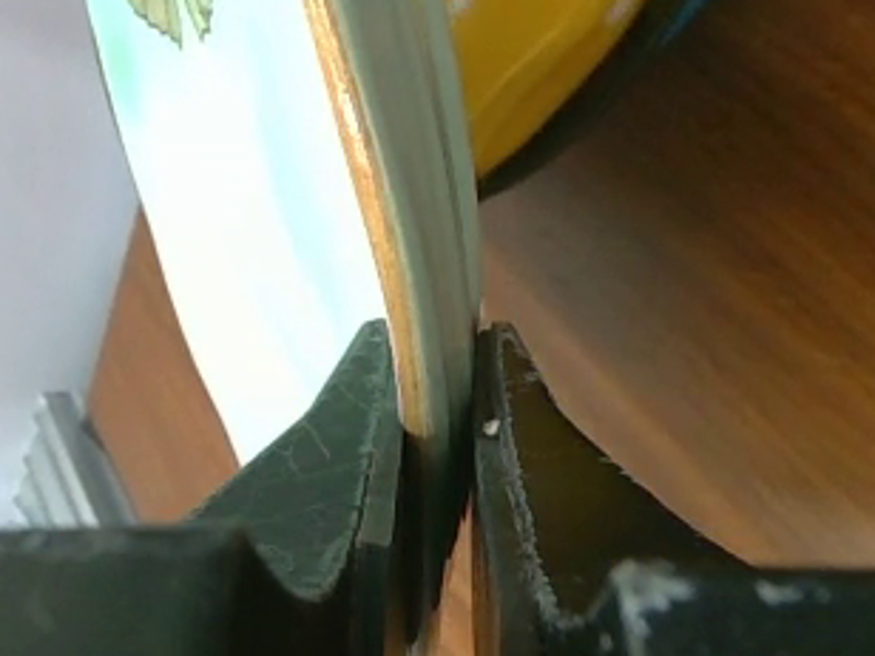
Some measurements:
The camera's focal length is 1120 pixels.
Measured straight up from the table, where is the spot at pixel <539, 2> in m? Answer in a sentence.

Its height is 0.063m.

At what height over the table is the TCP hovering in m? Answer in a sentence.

The tips are 0.112m up.

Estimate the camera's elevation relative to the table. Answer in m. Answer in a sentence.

It's 0.204m up.

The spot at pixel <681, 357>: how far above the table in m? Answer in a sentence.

Its height is 0.000m.

